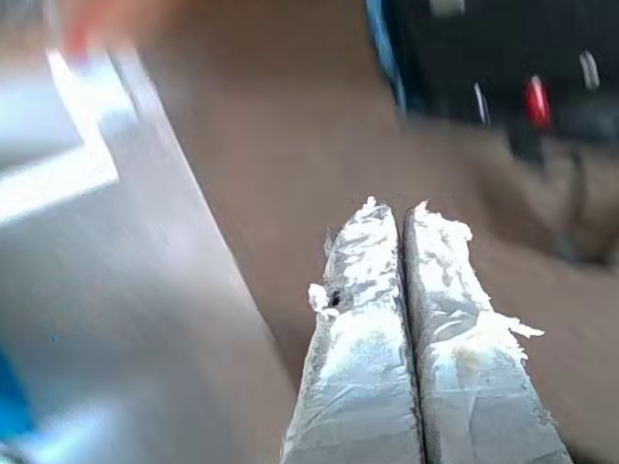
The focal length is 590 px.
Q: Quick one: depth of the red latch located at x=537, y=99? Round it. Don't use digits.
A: thirty-nine centimetres
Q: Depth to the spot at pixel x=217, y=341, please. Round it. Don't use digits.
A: one hundred two centimetres
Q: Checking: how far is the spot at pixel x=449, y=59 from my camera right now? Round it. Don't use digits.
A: forty-two centimetres
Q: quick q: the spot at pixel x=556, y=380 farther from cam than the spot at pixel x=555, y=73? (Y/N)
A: Y
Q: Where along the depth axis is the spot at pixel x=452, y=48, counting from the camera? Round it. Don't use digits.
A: forty-two centimetres
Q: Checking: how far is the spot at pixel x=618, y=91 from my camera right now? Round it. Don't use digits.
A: thirty-six centimetres
